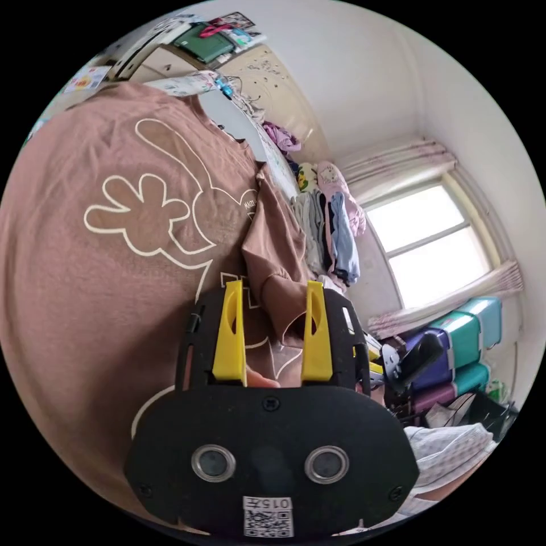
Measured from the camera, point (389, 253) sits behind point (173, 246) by 175 centimeters.
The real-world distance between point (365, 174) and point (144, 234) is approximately 274 centimeters.
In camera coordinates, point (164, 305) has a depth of 12 centimeters.
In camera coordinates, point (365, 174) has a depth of 187 centimeters.
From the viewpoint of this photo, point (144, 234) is 12 centimeters away.
